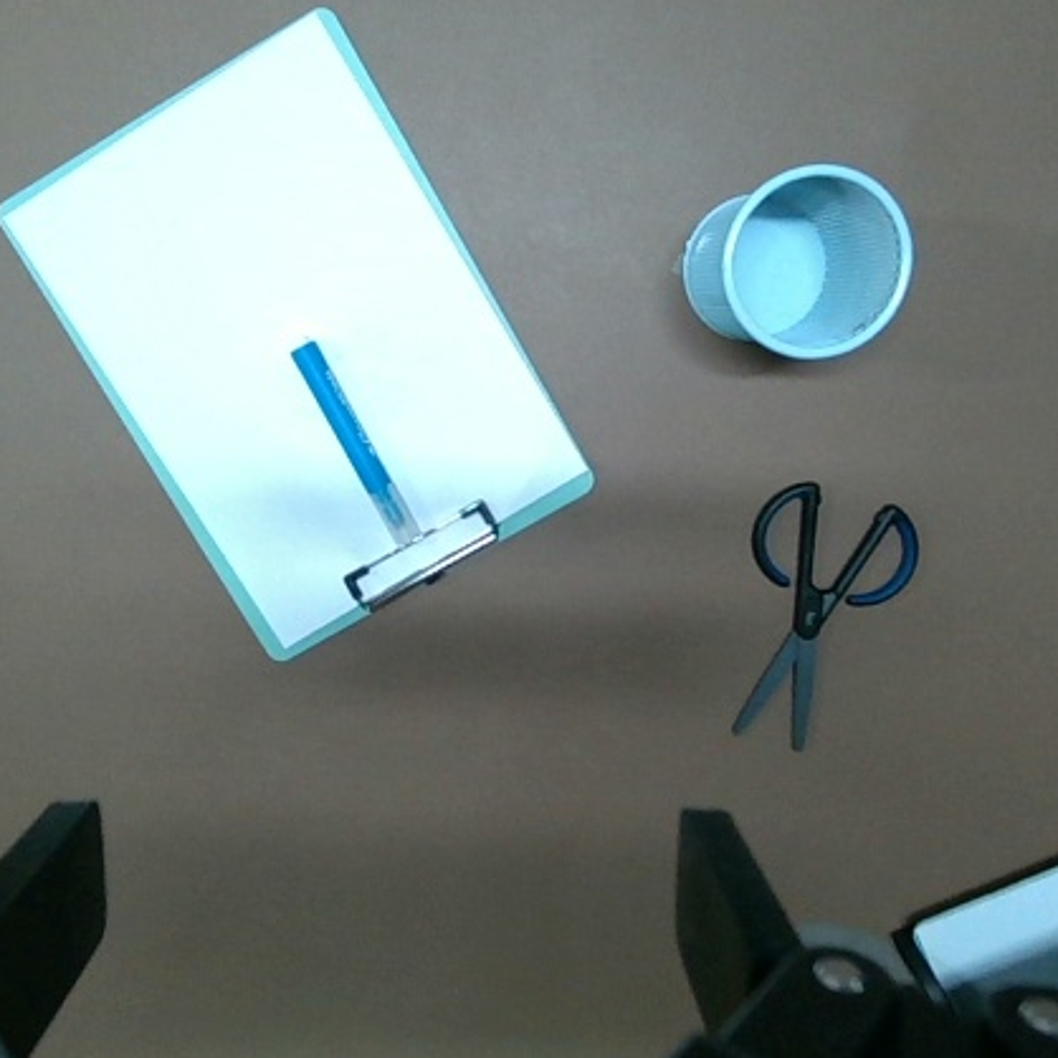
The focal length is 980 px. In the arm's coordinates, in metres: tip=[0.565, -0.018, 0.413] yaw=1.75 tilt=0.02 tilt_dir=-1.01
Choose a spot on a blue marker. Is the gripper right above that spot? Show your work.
Blue marker: pixel (320, 378)
Spot straight below the gripper: (449, 494)
Gap right in the image ≈ -0.071 m
Gap up in the image ≈ 0.069 m
Image right, in the arm's axes = (cos(yaw), sin(yaw)) = (cos(1.75), sin(1.75)) = (-0.178, 0.984)
Image up, in the arm's axes = (-sin(yaw), cos(yaw)) = (-0.984, -0.178)
Move = gap right * image right + gap up * image up = -0.071 * (-0.178, 0.984) + 0.069 * (-0.984, -0.178) = (-0.055, -0.082) m
New position = tip + move = (0.565, -0.018) + (-0.055, -0.082) = (0.510, -0.100) m
Distance to move = sqrt((-0.055)^2 + (-0.082)^2) = 0.099 m
Lined up (within 0.02 m)? 0.099 >= 0.02, so no
